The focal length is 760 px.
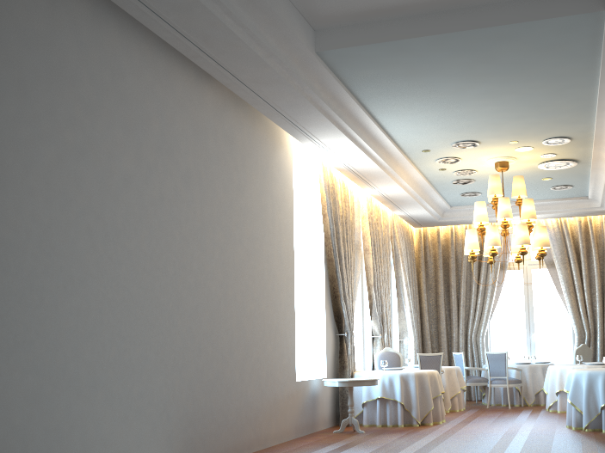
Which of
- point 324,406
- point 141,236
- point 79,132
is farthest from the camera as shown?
point 324,406

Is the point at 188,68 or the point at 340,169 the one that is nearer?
the point at 188,68

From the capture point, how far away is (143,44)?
286 inches

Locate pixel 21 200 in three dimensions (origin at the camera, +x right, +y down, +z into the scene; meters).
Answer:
(-1.99, -0.18, 5.50)

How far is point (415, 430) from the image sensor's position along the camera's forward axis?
1098 centimetres

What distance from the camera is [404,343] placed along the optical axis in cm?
1673

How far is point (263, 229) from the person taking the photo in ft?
31.9

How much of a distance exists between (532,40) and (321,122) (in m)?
2.89

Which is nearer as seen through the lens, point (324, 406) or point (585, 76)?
point (585, 76)

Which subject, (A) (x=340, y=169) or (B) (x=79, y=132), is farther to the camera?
(A) (x=340, y=169)

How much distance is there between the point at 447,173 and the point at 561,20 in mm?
6369

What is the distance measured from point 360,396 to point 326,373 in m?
0.71

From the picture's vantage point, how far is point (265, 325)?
31.4ft

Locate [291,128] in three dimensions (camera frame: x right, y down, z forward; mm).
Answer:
(-143, -1273, 10004)

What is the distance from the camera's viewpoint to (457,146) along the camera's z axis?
467 inches

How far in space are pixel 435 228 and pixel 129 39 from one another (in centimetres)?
1207

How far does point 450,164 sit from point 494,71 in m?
4.38

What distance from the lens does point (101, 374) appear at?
246 inches

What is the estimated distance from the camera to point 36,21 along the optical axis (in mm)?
5832

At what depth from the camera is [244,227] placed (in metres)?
9.18

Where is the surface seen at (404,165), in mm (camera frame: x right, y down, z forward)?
(1715, -1029, 12877)

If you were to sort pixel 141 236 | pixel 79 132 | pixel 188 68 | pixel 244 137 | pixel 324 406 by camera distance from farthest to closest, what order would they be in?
pixel 324 406 → pixel 244 137 → pixel 188 68 → pixel 141 236 → pixel 79 132

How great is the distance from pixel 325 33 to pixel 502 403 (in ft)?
32.3
